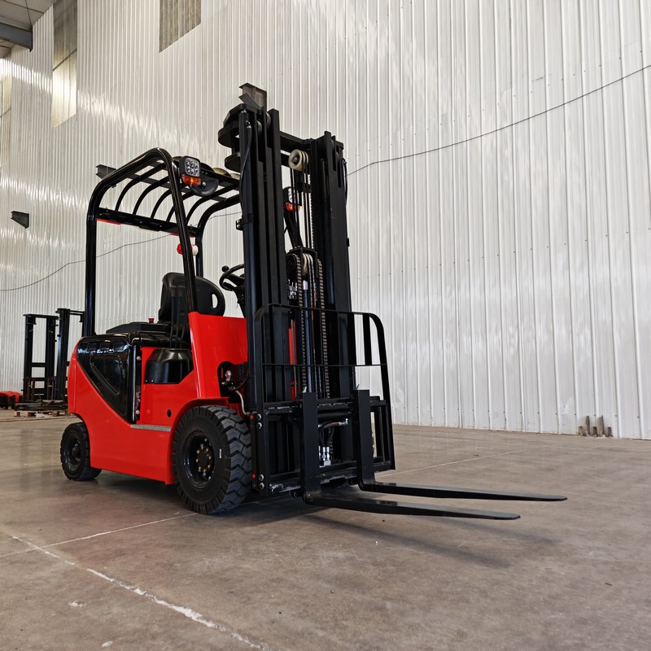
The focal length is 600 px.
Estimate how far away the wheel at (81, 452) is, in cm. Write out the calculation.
Edges: (70, 423), (89, 481)
True size ≈ 41.0 cm
Size in pixels = √((89 - 70)² + (481 - 423)²) = 61 px
Distance from the camera = focal length × true size / size in pixels = 600 × 41.0 / 61 = 403.3 cm
